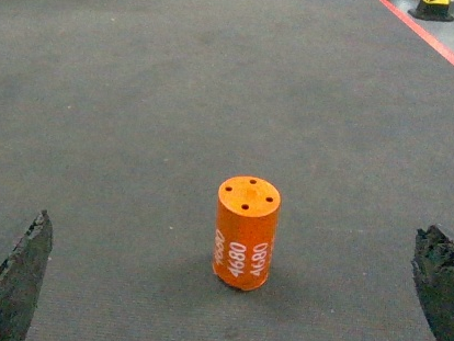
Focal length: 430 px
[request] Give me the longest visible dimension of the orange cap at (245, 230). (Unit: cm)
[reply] 8.8
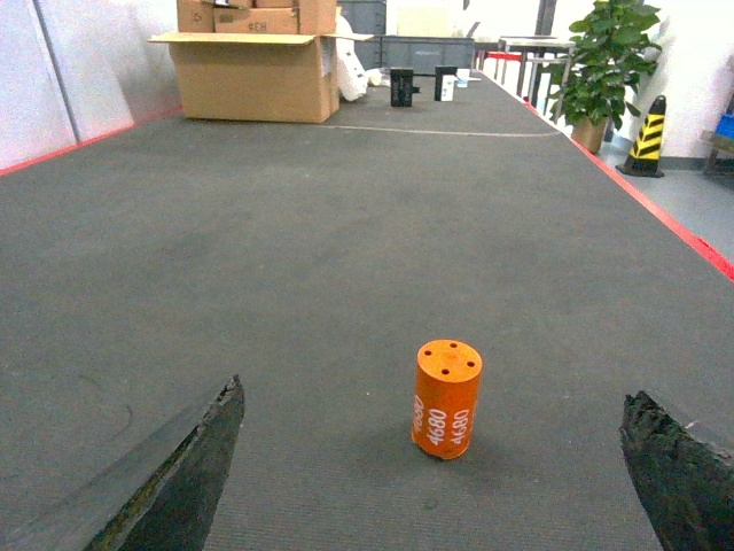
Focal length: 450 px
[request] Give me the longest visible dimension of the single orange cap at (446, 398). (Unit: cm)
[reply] 8.8
